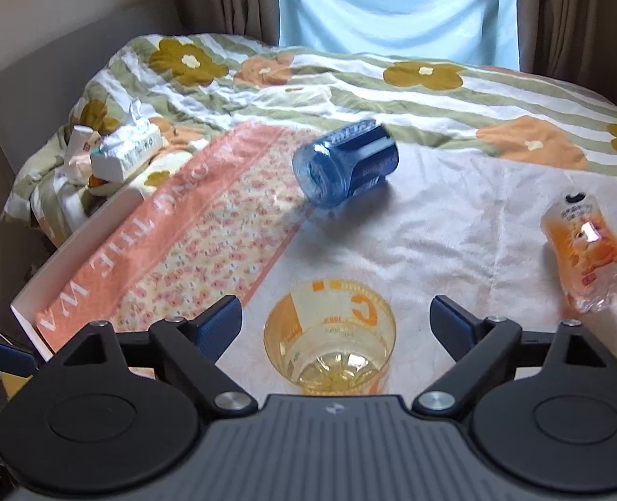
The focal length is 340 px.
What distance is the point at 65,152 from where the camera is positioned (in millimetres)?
872

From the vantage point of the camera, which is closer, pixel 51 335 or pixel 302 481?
pixel 302 481

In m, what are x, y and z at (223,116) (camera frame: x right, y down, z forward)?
(-0.265, -0.402, 0.979)

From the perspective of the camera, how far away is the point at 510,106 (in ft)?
2.56

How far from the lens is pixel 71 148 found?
0.84 m

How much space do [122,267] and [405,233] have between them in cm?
26.5

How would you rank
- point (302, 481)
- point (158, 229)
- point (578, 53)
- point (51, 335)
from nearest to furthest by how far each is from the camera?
1. point (302, 481)
2. point (51, 335)
3. point (158, 229)
4. point (578, 53)

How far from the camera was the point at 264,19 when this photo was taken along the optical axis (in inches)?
54.44

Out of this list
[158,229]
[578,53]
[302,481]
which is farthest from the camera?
[578,53]

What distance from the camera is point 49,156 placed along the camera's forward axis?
2.936 ft

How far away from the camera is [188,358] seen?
0.08 metres

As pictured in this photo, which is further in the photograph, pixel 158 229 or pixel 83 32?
pixel 83 32

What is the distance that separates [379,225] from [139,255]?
0.758ft

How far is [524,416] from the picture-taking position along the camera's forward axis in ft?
0.15

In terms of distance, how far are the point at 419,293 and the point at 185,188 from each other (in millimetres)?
278

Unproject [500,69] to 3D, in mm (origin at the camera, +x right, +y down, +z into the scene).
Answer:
(678, -632, 971)

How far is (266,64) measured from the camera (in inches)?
46.56

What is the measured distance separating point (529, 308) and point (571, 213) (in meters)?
0.08

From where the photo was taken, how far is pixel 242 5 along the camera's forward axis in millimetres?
1289

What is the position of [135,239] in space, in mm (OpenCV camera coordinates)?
(-177, -8, 324)

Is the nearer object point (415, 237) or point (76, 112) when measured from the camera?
point (415, 237)

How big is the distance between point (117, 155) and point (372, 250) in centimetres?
64.3

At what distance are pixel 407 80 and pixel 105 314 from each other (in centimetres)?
100.7
